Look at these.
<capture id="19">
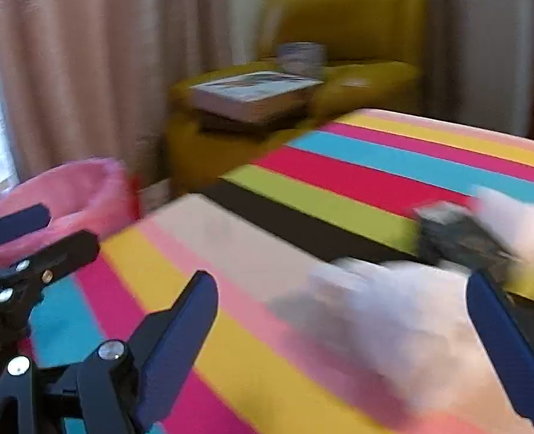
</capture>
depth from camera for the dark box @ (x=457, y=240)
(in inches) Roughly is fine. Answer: The dark box @ (x=457, y=240) lies at roughly 9 inches from the camera.
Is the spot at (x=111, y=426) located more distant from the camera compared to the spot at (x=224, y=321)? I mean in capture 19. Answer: No
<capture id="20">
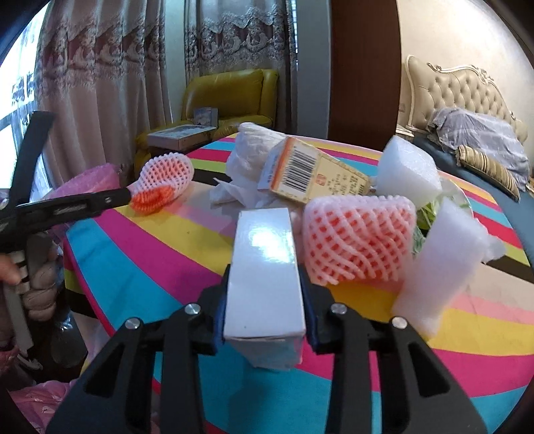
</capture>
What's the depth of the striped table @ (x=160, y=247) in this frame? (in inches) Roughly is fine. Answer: The depth of the striped table @ (x=160, y=247) is 8 inches.
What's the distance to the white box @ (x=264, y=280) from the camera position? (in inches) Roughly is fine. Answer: The white box @ (x=264, y=280) sits 4 inches from the camera.
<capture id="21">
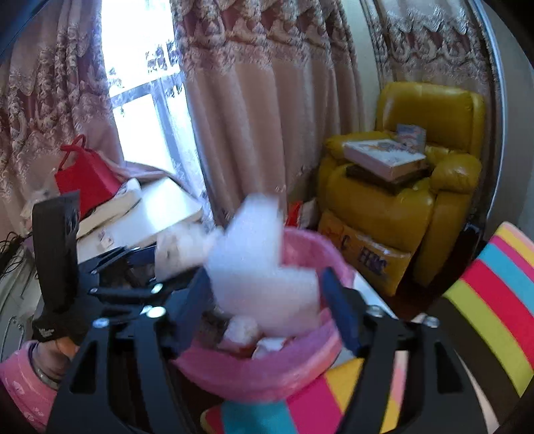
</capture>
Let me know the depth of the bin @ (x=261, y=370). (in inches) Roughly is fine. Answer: The bin @ (x=261, y=370) lies at roughly 6 inches from the camera.
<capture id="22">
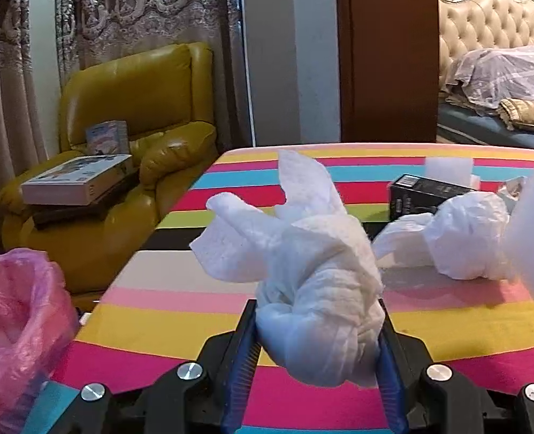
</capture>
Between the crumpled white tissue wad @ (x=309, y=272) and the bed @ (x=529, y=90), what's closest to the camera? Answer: The crumpled white tissue wad @ (x=309, y=272) and the bed @ (x=529, y=90) differ in depth, and the closer of them is the crumpled white tissue wad.
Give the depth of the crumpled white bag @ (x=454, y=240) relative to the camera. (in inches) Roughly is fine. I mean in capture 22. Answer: From the lens, the crumpled white bag @ (x=454, y=240) is about 8 inches away.
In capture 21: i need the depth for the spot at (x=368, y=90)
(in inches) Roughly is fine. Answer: The estimated depth of the spot at (x=368, y=90) from the camera is 47 inches.
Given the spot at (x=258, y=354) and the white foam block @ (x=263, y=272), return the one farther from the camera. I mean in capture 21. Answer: Of the spot at (x=258, y=354) and the white foam block @ (x=263, y=272), the more remote from the camera is the spot at (x=258, y=354).
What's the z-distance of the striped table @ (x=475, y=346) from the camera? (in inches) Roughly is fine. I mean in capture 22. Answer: The estimated depth of the striped table @ (x=475, y=346) from the camera is 7 inches.
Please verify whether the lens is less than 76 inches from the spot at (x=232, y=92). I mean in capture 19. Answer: Yes
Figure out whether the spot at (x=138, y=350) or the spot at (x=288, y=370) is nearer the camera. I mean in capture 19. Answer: Of the spot at (x=288, y=370) and the spot at (x=138, y=350), the one in front from the camera's view is the spot at (x=138, y=350).
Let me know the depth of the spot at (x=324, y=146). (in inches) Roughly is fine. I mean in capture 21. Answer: The depth of the spot at (x=324, y=146) is 50 inches.
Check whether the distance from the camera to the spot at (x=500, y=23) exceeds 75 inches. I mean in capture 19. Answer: No
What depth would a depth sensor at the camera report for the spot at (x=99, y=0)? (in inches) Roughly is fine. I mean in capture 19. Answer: The distance from the camera to the spot at (x=99, y=0) is 42 inches.
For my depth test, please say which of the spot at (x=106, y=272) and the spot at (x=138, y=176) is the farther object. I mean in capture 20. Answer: As for the spot at (x=106, y=272) and the spot at (x=138, y=176), the farther away is the spot at (x=138, y=176).
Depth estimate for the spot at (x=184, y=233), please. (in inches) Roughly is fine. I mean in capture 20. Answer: The z-distance from the camera to the spot at (x=184, y=233) is 9 inches.
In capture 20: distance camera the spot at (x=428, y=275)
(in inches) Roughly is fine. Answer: The spot at (x=428, y=275) has a depth from the camera of 5 inches.
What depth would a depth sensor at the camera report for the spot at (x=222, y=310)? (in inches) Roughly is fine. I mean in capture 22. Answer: The spot at (x=222, y=310) sits 9 inches from the camera.
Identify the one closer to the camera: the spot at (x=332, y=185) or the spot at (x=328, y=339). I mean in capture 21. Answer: Looking at the spot at (x=332, y=185) and the spot at (x=328, y=339), what sits nearer the lens is the spot at (x=328, y=339).
